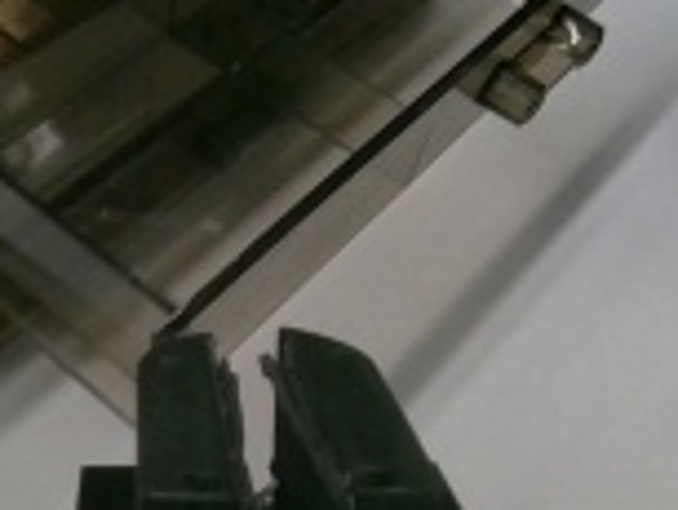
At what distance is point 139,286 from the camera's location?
0.462 ft

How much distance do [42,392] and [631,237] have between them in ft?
0.590

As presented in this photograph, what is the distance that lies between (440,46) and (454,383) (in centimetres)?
13.9

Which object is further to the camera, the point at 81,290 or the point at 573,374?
the point at 573,374

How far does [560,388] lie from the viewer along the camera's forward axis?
26.7 cm

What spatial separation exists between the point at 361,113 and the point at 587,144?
7.2 centimetres

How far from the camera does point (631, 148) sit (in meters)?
0.334

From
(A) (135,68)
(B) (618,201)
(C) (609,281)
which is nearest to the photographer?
(A) (135,68)

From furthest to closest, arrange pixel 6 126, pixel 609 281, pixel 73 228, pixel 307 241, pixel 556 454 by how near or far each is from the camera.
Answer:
pixel 609 281 → pixel 556 454 → pixel 6 126 → pixel 307 241 → pixel 73 228

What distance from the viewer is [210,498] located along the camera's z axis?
7.6cm

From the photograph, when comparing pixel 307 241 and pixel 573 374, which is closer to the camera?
pixel 307 241

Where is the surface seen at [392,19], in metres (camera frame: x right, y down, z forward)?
(0.016, -0.080, 0.350)

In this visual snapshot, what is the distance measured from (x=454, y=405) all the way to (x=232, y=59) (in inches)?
4.30

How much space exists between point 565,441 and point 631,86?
0.484 ft

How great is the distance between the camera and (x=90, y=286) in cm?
14.8

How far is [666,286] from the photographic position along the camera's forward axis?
0.298 m

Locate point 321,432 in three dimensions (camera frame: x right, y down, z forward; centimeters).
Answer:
(-0.2, 1.6, 8.6)

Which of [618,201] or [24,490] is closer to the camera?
[24,490]

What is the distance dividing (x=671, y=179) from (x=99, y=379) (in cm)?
22.3

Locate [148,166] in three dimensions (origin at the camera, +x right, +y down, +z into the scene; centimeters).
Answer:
(-5.1, -2.4, 25.8)

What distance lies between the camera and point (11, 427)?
0.739 feet

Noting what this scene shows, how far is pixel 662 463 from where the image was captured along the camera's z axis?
0.258m

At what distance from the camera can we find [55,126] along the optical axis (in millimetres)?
212
